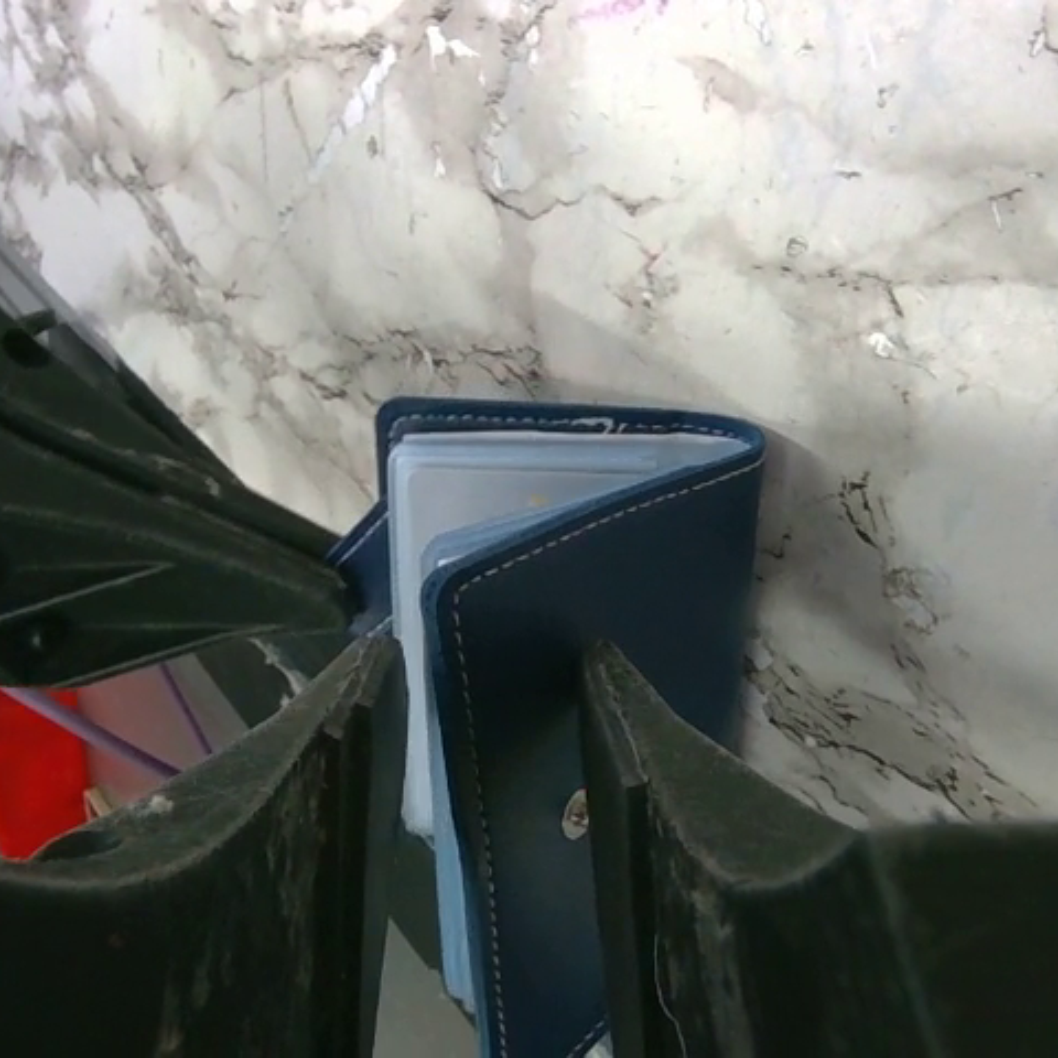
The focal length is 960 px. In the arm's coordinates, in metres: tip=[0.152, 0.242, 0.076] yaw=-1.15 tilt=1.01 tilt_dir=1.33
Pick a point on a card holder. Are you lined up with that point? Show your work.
Card holder: at (624, 571)
Spot straight below the gripper: (732, 572)
Error right in the image ≈ 0.010 m (measured parallel to the ground, though from here the point appears left of the landing spot)
Error up in the image ≈ 0.012 m
Image right, in the arm's axes = (cos(yaw), sin(yaw)) = (cos(-1.15), sin(-1.15)) = (0.408, -0.913)
Image up, in the arm's axes = (-sin(yaw), cos(yaw)) = (0.913, 0.408)
Move = error right * image right + error up * image up = 0.010 * (0.408, -0.913) + 0.012 * (0.913, 0.408) = (0.015, -0.004) m
Goal = tip + move = (0.152, 0.242) + (0.015, -0.004) = (0.167, 0.238) m
Distance to move = sqrt(0.015^2 + (-0.004)^2) = 0.016 m
Lined up (within 0.02 m)? 0.016 < 0.02, so yes
